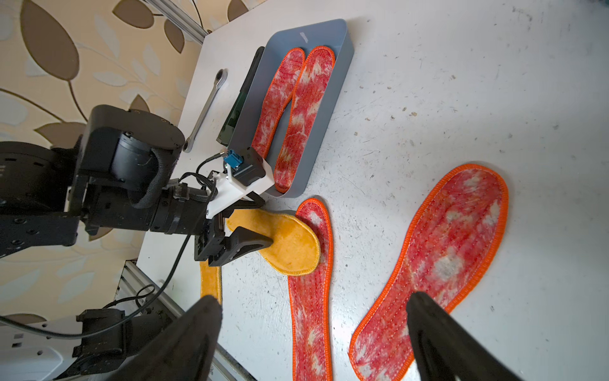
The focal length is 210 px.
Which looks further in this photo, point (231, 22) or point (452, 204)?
point (231, 22)

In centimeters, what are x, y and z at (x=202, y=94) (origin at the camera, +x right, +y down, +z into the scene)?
(-30.5, -24.7, 61.0)

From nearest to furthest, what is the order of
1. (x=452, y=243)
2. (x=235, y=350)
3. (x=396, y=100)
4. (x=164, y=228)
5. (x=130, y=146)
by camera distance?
(x=130, y=146) < (x=452, y=243) < (x=164, y=228) < (x=396, y=100) < (x=235, y=350)

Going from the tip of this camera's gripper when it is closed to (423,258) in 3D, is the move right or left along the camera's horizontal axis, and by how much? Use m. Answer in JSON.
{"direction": "right", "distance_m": 0.118}

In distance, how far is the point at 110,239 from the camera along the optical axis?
2.038ft

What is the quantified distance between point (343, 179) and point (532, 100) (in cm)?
20.5

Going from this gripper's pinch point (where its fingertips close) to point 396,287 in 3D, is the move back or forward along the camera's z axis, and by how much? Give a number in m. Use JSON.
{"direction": "forward", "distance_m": 0.134}

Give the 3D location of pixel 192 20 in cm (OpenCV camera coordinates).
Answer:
(-37.4, -49.6, 68.1)

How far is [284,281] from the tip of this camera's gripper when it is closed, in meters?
0.242

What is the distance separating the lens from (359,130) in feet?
0.994

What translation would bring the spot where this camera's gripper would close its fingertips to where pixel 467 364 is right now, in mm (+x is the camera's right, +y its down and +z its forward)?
(46, -1, -32)

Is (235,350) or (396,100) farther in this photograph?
(235,350)

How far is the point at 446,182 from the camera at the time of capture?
0.738 ft

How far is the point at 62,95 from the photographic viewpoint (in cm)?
51.6

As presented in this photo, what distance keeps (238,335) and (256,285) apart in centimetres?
8.0

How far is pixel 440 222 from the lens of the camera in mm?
220

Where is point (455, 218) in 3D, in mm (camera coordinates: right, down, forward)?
(147, 30, 213)

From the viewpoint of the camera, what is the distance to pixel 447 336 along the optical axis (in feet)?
0.235

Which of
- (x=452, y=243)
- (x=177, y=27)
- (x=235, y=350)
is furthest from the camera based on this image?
(x=177, y=27)

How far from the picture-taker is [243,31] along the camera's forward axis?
561 mm

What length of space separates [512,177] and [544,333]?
122 millimetres

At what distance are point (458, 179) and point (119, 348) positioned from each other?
56.8 centimetres

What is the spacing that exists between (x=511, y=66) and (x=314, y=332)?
357 mm

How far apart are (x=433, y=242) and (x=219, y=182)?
0.246 meters

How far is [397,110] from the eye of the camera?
0.279 m

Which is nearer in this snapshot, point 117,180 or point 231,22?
point 117,180

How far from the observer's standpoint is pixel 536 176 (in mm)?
193
